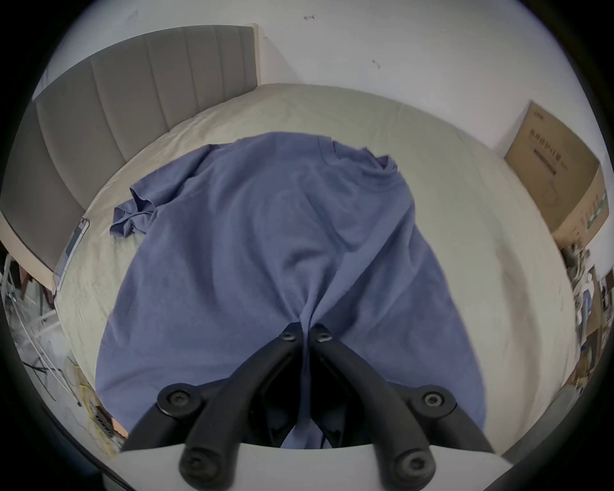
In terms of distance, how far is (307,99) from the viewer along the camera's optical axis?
0.478m

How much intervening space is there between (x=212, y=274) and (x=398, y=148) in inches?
14.97

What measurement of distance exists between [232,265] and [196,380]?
0.098 m

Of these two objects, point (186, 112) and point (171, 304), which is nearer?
point (171, 304)

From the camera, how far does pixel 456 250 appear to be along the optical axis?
177 mm

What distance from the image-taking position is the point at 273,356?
71mm

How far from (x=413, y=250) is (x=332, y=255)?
8.4cm

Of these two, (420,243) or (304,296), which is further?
(420,243)

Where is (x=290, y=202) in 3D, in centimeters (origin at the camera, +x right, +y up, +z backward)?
(-1.6, 4.2, -16.9)

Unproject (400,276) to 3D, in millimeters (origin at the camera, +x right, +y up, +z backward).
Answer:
(79, -26, -140)

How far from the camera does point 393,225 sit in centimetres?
15.7

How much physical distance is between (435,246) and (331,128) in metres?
0.305

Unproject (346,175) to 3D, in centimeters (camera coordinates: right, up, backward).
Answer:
(4.4, 7.9, -18.9)

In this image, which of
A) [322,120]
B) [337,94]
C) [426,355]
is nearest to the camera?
[426,355]

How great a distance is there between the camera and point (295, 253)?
14.2cm

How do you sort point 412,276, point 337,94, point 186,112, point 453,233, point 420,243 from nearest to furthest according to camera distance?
point 412,276 → point 420,243 → point 453,233 → point 186,112 → point 337,94

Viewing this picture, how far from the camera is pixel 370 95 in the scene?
635 mm

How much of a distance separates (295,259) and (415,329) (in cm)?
11.6

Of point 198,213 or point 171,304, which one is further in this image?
point 198,213

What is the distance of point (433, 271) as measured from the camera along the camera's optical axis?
0.151m

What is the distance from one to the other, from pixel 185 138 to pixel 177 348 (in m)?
0.446

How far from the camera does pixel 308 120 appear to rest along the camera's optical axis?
34.9cm
